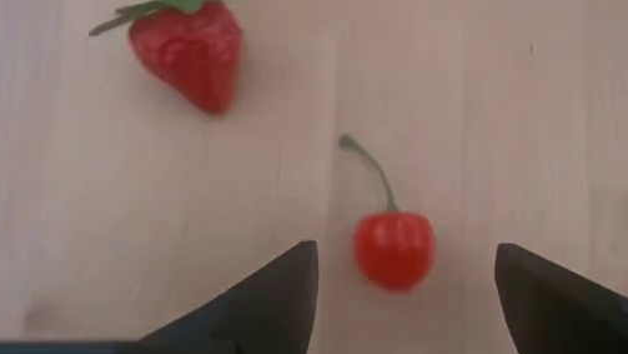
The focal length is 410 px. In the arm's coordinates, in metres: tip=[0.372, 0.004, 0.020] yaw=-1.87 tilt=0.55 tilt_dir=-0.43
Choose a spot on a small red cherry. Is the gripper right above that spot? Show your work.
Small red cherry: pixel (395, 248)
Spot straight below the gripper: (400, 271)
Gap right in the image ≈ -0.002 m
Gap up in the image ≈ 0.007 m
Image right, in the arm's axes = (cos(yaw), sin(yaw)) = (cos(-1.87), sin(-1.87)) = (-0.295, -0.956)
Image up, in the arm's axes = (-sin(yaw), cos(yaw)) = (0.956, -0.295)
Move = gap right × image right + gap up × image up = -0.002 × (-0.295, -0.956) + 0.007 × (0.956, -0.295) = (0.007, 0.000) m
Target = tip + move = (0.372, 0.004) + (0.007, 0.000) = (0.379, 0.004) m
Length of the move = √(0.007² + 0.000²) = 0.007 m
Lined up (within 0.02 m)? 0.007 < 0.02, so yes
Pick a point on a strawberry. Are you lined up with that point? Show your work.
Strawberry: pixel (192, 49)
Spot straight below the gripper: (400, 271)
Gap right in the image ≈ -0.062 m
Gap up in the image ≈ 0.064 m
Image right, in the arm's axes = (cos(yaw), sin(yaw)) = (cos(-1.87), sin(-1.87)) = (-0.295, -0.956)
Image up, in the arm's axes = (-sin(yaw), cos(yaw)) = (0.956, -0.295)
Move = gap right × image right + gap up × image up = -0.062 × (-0.295, -0.956) + 0.064 × (0.956, -0.295) = (0.079, 0.040) m
Target = tip + move = (0.372, 0.004) + (0.079, 0.040) = (0.451, 0.044) m
Length of the move = √(0.079² + 0.040²) = 0.089 m
Lined up (within 0.02 m)? 0.089 ≥ 0.02, so no
